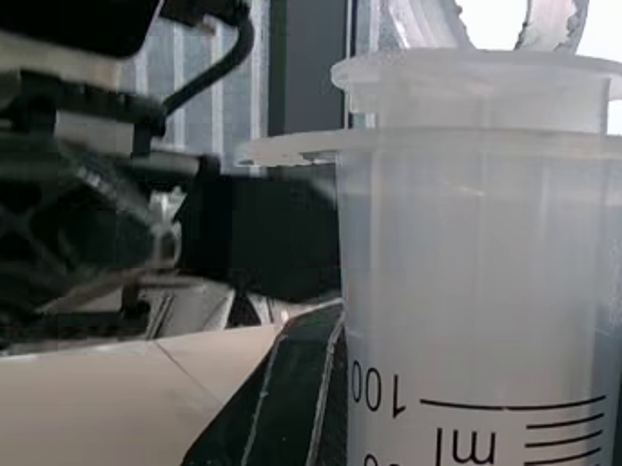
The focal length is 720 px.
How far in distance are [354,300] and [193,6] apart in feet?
0.468

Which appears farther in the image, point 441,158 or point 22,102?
point 22,102

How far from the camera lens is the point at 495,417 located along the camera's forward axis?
74mm

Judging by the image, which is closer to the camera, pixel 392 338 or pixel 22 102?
pixel 392 338

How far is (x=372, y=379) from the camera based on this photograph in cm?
8.1

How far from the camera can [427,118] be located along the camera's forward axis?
8.1 cm

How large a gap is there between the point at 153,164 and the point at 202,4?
0.050m

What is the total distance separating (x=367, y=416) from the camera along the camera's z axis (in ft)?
0.268

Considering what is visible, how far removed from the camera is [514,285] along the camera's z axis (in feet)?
0.242

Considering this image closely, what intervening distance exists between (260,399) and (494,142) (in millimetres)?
36

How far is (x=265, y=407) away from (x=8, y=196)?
101 millimetres

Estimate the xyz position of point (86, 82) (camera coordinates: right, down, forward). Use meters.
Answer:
(-0.055, -0.037, 0.189)

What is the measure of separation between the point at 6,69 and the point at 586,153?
0.145 meters

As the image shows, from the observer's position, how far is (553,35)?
8.4 centimetres

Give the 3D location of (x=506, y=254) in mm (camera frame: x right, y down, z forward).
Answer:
(21, 2, 74)

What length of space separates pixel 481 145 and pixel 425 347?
0.87 inches

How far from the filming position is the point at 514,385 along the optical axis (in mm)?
74

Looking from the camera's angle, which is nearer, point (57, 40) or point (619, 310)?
point (619, 310)

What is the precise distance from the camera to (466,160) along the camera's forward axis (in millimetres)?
74

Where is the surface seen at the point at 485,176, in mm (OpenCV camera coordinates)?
(18, -6, 74)

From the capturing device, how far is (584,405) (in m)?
0.076
